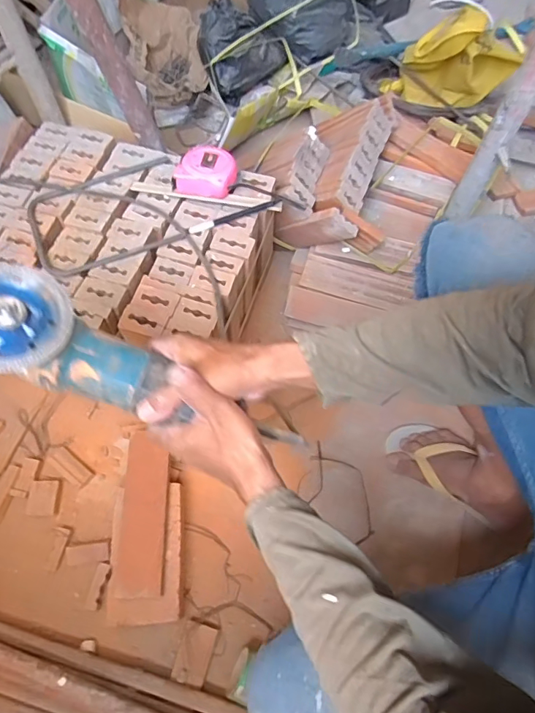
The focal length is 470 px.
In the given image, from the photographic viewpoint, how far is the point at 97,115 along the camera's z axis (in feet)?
3.236

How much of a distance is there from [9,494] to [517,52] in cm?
167.8

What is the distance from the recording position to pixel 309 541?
1.253 feet

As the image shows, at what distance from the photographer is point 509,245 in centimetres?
50.0

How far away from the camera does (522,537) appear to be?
0.705 metres

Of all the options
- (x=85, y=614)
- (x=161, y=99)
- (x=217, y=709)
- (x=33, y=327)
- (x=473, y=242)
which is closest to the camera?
(x=33, y=327)

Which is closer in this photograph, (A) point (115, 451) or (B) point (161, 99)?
(A) point (115, 451)

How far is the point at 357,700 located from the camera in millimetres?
314

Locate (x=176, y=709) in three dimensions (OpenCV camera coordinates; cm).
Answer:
(-11.9, 46.1, 60.6)

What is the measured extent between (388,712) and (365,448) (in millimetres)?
502

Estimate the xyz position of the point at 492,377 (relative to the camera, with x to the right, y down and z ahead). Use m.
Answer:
(0.197, 0.018, 0.408)

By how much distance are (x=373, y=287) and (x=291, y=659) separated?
61.7 centimetres

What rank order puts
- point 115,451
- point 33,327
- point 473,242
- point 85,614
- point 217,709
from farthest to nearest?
1. point 115,451
2. point 85,614
3. point 217,709
4. point 473,242
5. point 33,327

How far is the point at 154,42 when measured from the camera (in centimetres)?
116.8

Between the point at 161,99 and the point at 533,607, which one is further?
the point at 161,99

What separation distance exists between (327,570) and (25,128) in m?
0.958

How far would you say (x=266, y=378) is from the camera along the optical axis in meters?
0.435

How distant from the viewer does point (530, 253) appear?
0.496 meters

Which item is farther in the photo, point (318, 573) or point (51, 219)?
point (51, 219)

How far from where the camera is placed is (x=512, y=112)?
71.0cm

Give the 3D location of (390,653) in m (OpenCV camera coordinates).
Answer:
(0.089, 0.215, 0.336)

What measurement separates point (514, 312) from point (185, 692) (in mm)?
624

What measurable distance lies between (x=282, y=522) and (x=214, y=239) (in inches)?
18.29
